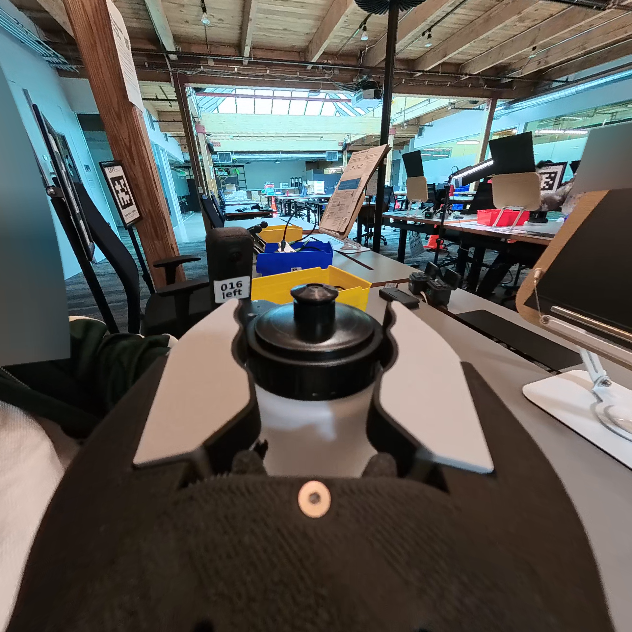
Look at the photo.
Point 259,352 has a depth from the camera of 109 mm.
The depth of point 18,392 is 264 mm.
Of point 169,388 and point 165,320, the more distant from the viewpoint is point 165,320.
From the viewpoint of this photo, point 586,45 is 4691 mm away.
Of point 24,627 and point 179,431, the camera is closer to point 24,627.
